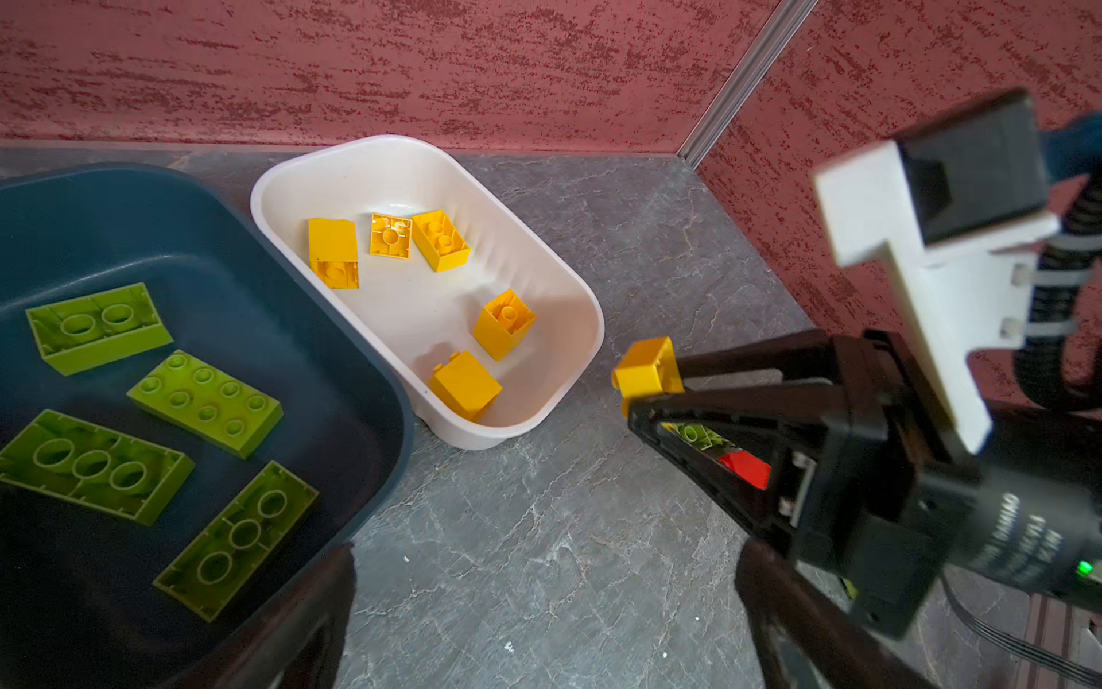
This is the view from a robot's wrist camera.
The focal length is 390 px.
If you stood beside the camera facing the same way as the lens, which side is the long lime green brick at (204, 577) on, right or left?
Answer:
left
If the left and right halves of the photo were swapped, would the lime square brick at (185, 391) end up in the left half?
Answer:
no
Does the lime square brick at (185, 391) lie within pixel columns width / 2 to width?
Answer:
no
